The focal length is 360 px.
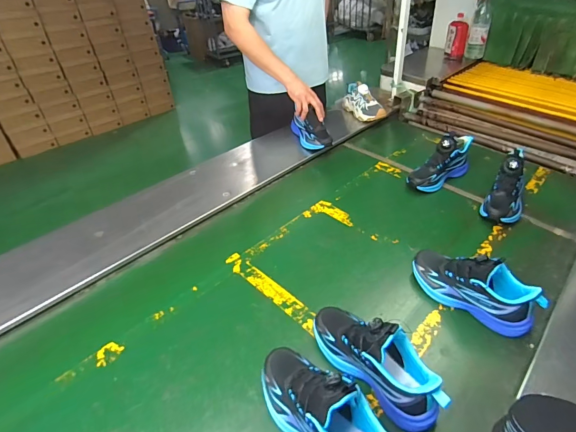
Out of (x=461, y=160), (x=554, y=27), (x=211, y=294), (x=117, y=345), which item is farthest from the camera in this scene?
(x=554, y=27)

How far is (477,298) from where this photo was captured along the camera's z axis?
68.6 cm

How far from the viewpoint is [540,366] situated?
0.615 meters

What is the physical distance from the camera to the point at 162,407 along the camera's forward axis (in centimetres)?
64.5

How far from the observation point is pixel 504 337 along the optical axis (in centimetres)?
68.5

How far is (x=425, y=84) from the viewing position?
4.915ft

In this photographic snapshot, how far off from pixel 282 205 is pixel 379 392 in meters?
0.585

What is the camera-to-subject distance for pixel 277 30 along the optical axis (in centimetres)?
118.4

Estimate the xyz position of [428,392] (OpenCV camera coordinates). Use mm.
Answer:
(205, 254, 529)

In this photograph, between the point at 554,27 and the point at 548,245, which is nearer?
the point at 548,245

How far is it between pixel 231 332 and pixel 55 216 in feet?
6.707

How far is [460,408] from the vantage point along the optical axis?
59.1 cm

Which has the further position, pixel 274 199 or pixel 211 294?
pixel 274 199

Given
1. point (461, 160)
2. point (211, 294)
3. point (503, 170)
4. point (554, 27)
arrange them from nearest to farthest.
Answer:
1. point (211, 294)
2. point (503, 170)
3. point (461, 160)
4. point (554, 27)

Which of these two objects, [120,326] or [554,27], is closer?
[120,326]

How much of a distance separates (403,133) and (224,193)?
912 mm

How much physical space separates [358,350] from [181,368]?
0.325m

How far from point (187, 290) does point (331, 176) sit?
585 mm

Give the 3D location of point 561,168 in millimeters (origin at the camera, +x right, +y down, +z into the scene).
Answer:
(933, -162, 1142)

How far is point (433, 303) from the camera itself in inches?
30.20

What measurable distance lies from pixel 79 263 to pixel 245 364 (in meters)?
0.485

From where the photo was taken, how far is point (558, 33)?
137.7cm

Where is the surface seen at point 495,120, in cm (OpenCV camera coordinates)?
(85.4, -39.2, 138.8)
